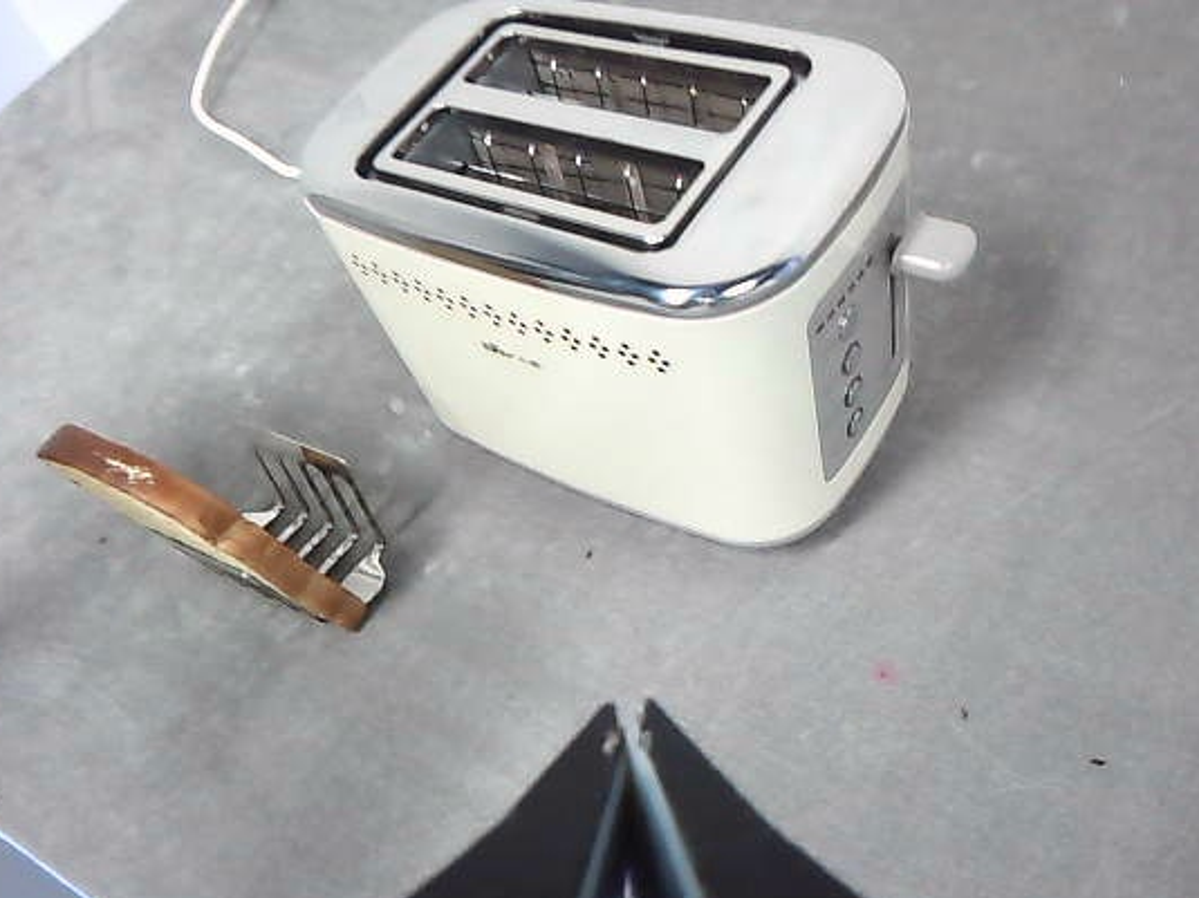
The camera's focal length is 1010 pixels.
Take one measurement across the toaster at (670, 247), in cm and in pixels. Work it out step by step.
True span ≈ 27.9 cm
Endpoints: (336, 104), (909, 349)
Apparent span = √((909 − 336)² + (349 − 104)²) = 623 px
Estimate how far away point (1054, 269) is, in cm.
54.2
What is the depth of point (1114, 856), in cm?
38.4
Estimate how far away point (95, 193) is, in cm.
79.3
